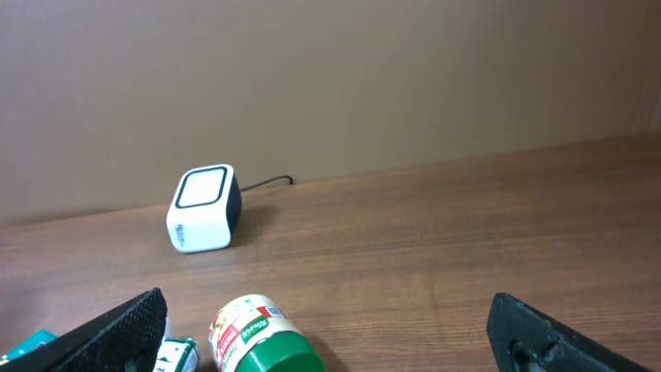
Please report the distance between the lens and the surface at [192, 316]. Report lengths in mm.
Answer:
about 374 millimeters
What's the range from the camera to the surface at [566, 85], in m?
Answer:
about 0.560 meters
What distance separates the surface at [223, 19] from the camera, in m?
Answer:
about 0.530 meters
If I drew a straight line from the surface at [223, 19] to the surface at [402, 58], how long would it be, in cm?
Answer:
about 29.4 centimeters
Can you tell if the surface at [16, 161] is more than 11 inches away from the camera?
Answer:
yes
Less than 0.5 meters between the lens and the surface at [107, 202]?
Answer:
no
